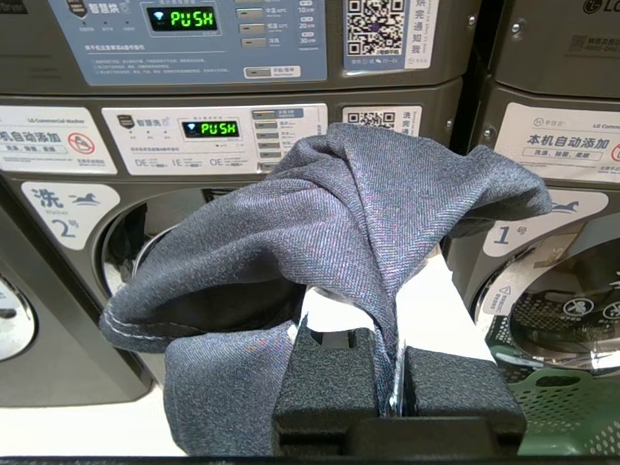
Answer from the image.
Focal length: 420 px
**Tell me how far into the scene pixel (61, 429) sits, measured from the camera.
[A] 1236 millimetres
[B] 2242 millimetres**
A

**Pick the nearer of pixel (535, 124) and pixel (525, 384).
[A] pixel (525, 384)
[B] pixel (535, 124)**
B

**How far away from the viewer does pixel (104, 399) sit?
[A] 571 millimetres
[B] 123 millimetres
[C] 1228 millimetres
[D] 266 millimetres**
C

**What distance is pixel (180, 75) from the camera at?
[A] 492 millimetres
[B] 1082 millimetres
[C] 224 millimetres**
A

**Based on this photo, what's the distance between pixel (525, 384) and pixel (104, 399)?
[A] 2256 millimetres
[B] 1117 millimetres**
B

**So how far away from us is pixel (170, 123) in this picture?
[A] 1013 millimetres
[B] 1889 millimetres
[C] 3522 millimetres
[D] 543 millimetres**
D

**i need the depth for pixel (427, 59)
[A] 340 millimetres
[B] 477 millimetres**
B

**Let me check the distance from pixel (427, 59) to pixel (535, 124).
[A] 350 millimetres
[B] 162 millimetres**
B

